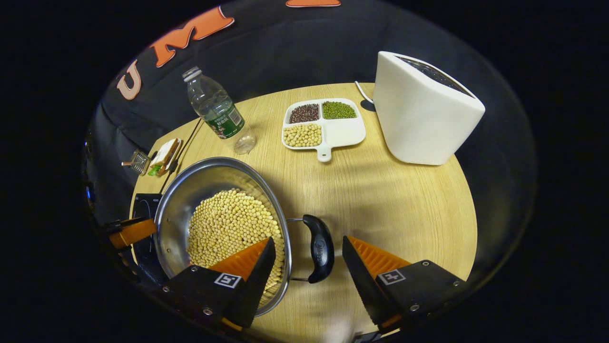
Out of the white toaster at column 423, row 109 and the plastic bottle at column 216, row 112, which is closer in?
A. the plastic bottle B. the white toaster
B
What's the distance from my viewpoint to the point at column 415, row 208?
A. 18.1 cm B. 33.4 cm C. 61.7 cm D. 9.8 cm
A
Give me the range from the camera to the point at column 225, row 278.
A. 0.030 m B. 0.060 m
B
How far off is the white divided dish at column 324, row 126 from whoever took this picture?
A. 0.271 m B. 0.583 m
A
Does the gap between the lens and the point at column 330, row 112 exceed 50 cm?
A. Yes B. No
B
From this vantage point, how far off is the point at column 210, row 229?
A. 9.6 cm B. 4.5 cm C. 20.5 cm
C
